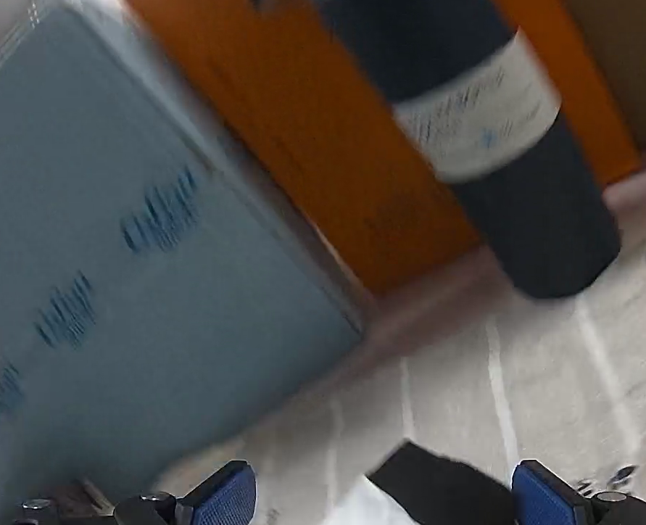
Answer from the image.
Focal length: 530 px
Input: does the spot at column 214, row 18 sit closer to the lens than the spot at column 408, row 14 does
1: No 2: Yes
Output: 1
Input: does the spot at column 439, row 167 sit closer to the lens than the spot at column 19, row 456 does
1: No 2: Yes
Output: 2
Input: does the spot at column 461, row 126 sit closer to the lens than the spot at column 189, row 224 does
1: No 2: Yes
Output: 2
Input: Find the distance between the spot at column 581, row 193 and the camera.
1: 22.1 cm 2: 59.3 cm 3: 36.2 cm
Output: 1
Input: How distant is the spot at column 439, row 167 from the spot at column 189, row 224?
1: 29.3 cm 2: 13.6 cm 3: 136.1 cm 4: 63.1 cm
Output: 2
